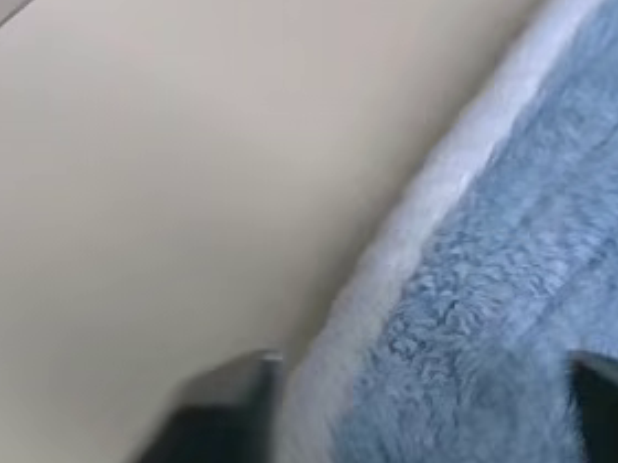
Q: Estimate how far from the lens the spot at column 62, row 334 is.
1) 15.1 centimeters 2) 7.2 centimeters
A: 1
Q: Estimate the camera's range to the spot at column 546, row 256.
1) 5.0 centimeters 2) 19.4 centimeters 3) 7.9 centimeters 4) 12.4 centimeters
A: 4
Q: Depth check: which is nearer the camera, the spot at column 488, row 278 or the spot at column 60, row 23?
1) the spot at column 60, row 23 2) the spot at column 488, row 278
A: 2
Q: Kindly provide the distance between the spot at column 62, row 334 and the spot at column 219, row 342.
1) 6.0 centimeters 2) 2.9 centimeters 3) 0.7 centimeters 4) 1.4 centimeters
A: 2
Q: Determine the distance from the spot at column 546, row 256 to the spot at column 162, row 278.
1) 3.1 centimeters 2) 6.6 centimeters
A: 2
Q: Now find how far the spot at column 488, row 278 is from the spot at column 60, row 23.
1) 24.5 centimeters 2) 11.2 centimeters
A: 2
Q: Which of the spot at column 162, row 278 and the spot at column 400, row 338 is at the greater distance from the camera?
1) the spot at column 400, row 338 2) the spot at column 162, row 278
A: 2
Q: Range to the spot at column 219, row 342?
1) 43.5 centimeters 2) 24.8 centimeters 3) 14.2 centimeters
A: 3
